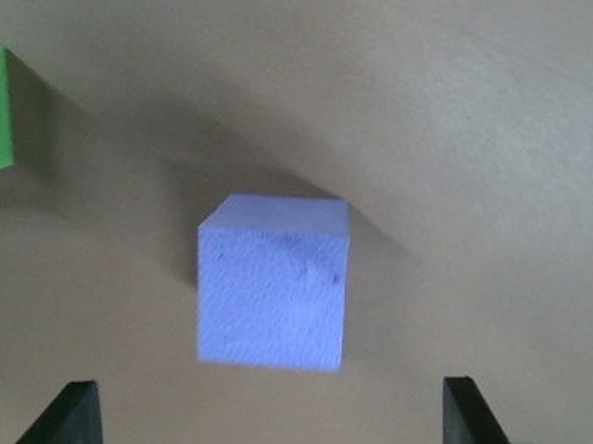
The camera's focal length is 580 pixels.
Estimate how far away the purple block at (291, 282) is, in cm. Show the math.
Actual size ≈ 5.8 cm
Endpoints: (198, 277), (345, 286)
Size in pixels = √((345 - 198)² + (286 - 277)²) = 147 px
Distance from the camera = focal length × actual size / size in pixels = 580 × 5.8 / 147 = 22.9 cm
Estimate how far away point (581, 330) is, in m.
0.287
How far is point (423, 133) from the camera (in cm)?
27.2
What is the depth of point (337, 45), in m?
0.266
